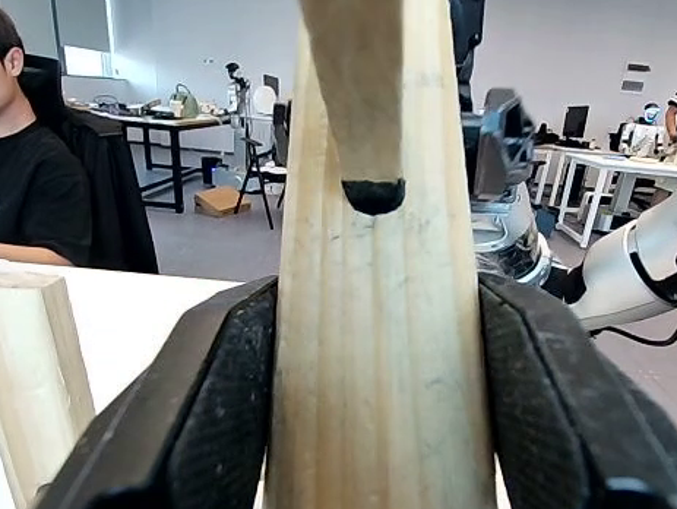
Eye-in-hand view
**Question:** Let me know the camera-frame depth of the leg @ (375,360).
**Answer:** About 0.078 m

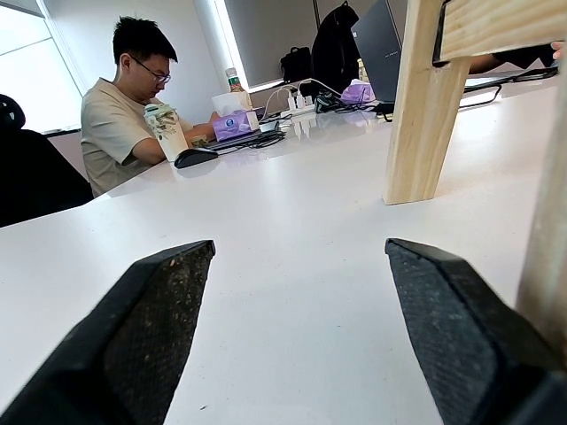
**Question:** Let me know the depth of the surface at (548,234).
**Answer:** About 0.060 m

